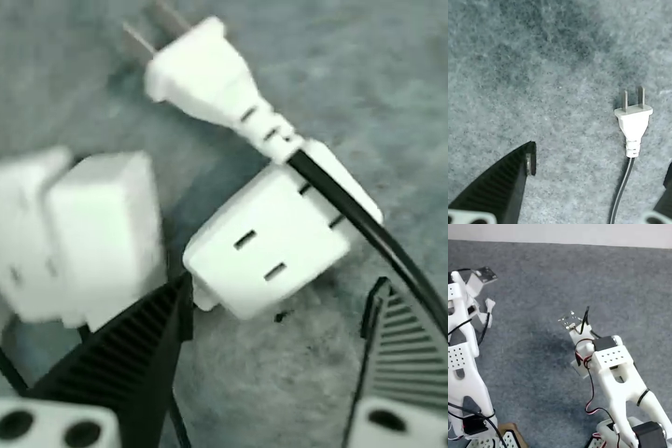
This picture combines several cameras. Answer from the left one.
Question: The white outlet socket seen at (274, 243) is how far from the camera?
Answer: 112 millimeters.

Question: Okay, the surface at (375, 370) versus the surface at (72, 275): which one's closer to the camera?
Answer: The surface at (375, 370).

Question: From the camera, how far is the white two-prong plug seen at (194, 70)?
Answer: 99 millimeters.

Question: If you measured from the camera, would the surface at (447, 268) or the surface at (320, 165) be closer?
Answer: The surface at (320, 165).

Question: How far is it from the white two-prong plug seen at (194, 70) over to the white outlet socket seen at (274, 243)?
Answer: 47 millimeters.

